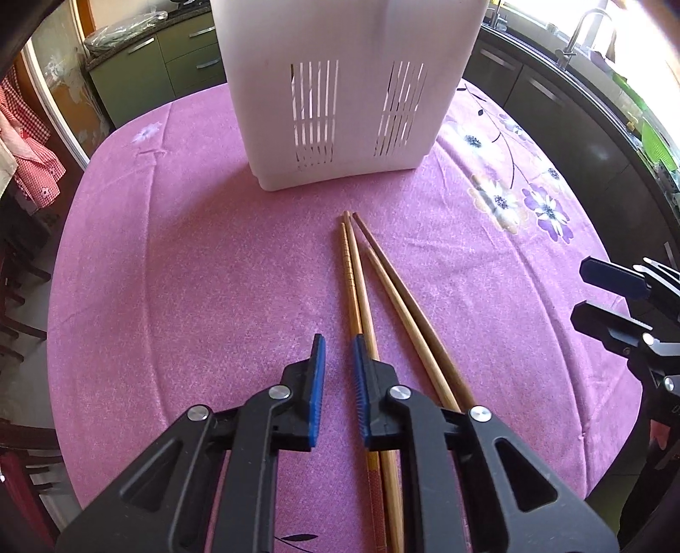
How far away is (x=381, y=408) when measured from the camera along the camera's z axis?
7.5 centimetres

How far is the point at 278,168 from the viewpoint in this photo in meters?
0.156

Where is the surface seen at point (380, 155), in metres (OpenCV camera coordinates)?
(0.030, -0.087, 0.169)

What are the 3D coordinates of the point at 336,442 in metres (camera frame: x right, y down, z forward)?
(-0.001, 0.086, 0.118)

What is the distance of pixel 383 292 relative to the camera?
153mm

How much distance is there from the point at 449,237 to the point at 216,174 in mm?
187

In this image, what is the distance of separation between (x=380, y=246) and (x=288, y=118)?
0.312 feet

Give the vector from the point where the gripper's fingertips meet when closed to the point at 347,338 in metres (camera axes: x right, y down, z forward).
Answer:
(0.005, -0.002, 0.011)

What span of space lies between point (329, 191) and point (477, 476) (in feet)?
0.595

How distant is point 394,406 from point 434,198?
6.30 inches

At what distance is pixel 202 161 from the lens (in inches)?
7.54

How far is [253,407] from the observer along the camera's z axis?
71 mm

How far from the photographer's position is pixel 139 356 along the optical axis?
0.126m

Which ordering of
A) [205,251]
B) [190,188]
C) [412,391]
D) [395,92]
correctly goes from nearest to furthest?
[412,391] < [395,92] < [205,251] < [190,188]

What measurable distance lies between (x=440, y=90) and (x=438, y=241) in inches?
4.03

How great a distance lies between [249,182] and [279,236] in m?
0.058

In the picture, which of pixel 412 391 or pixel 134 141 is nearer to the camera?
pixel 412 391

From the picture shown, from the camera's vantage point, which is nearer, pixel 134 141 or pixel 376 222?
pixel 376 222

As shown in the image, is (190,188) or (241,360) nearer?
(241,360)

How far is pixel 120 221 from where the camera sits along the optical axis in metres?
0.165

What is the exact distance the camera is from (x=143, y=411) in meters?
0.113

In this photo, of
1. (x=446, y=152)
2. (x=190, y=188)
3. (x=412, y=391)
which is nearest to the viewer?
(x=412, y=391)

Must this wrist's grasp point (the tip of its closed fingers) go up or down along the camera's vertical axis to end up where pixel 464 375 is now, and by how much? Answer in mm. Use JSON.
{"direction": "down", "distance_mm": 22}

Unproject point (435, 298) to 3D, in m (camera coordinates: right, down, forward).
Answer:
(0.060, 0.012, 0.153)

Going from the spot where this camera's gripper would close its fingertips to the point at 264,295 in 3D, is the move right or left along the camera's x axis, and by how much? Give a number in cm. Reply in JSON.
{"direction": "left", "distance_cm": 4.2}

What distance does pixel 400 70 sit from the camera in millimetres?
105

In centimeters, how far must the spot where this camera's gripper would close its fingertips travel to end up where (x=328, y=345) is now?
1.0
